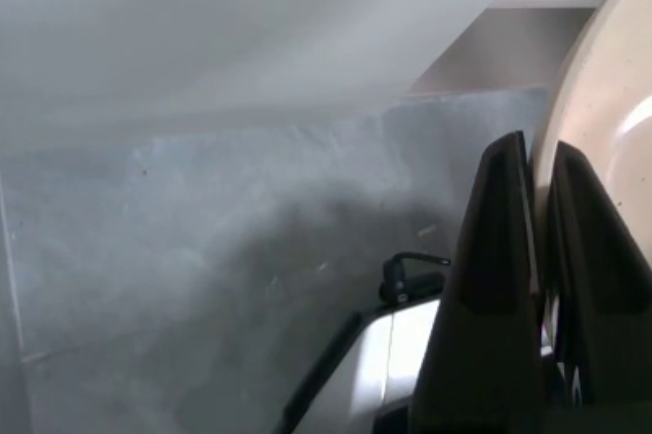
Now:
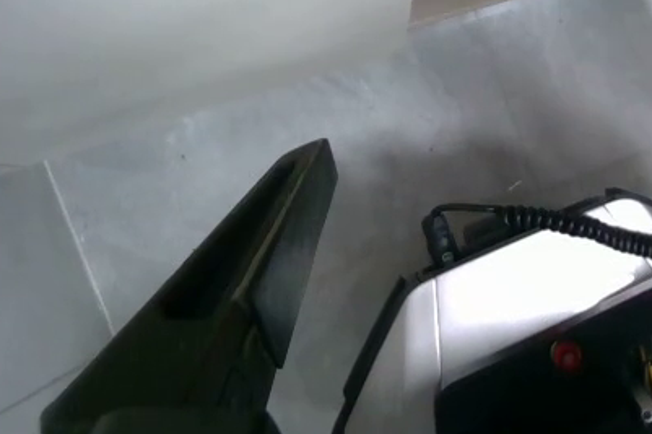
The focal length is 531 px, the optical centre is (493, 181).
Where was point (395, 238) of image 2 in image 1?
[334, 282]
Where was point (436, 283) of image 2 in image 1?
[392, 319]
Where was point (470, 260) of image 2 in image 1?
[420, 303]
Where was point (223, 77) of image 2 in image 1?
[236, 110]
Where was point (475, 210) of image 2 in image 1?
[430, 261]
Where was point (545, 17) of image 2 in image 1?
[495, 111]
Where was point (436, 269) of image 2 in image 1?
[391, 307]
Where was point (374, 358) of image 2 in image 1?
[324, 382]
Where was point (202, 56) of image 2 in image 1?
[240, 91]
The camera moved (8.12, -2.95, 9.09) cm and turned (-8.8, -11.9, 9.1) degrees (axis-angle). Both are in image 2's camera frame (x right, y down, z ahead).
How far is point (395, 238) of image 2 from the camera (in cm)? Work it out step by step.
In image 1: (334, 282)
Lens distortion: small
Corrected for the turn = (334, 282) rotated by (8.8, 11.9, -9.1) degrees = (461, 211)
Disparity in x = 461 − 395 = 66 px
Pixels from centre = 461 − 493 = -32 px
Depth = (focal length × move right − pixels from centre × move ahead) / disparity = (531 × 8.12 − (-32) × 9.09) / 66 = (4311.72 − (-290.88)) / 66 = 4602.6 / 66 = 69.7 cm
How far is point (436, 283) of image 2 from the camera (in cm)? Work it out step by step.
In image 1: (392, 319)
Lens distortion: small
Corrected for the turn = (392, 319) rotated by (8.8, 11.9, -9.1) degrees = (520, 238)
Disparity in x = 520 − 436 = 84 px
Pixels from centre = 520 − 493 = 27 px
Depth = (focal length × move right − pixels from centre × move ahead) / disparity = (531 × 8.12 − 27 × 9.09) / 84 = (4311.72 − 245.43) / 84 = 4066.29 / 84 = 48.4 cm
